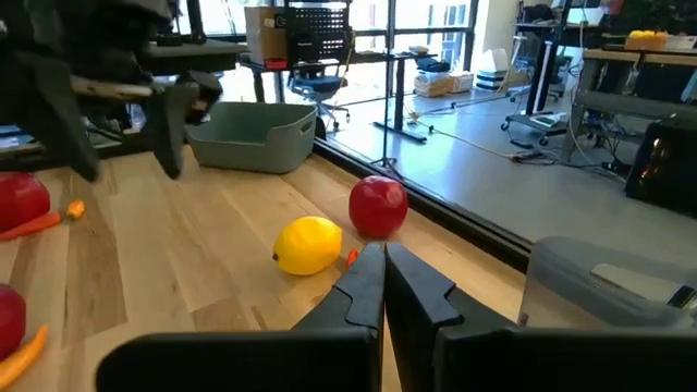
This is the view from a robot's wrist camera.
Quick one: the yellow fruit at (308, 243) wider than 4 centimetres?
yes

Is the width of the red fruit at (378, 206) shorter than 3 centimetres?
no

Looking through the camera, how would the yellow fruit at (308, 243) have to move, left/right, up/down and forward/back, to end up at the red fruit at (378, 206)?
6.6 centimetres right, 3.2 centimetres up, 5.3 centimetres forward

